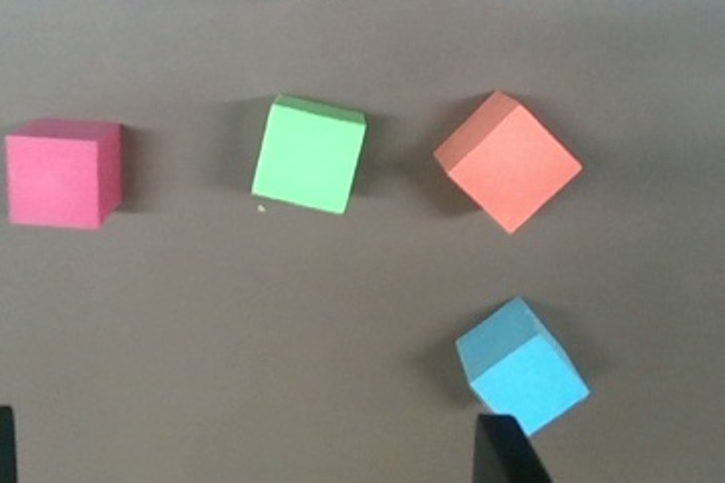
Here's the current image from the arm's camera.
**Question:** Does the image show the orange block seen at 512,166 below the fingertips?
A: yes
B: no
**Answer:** B: no

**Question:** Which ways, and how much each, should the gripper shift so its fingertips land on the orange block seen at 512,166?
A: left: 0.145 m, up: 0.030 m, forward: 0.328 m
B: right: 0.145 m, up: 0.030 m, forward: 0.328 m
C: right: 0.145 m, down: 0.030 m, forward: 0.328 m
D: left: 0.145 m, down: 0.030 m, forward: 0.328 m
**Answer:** B: right: 0.145 m, up: 0.030 m, forward: 0.328 m

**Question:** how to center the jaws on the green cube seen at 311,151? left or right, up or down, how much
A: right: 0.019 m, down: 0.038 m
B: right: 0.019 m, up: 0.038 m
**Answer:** B: right: 0.019 m, up: 0.038 m

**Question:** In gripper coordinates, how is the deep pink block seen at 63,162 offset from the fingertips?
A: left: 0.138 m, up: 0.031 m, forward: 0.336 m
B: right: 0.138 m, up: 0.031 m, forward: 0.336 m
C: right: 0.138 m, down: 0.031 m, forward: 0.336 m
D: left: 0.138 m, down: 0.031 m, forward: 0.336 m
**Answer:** A: left: 0.138 m, up: 0.031 m, forward: 0.336 m

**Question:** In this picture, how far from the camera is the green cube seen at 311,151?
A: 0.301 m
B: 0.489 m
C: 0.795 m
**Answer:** B: 0.489 m

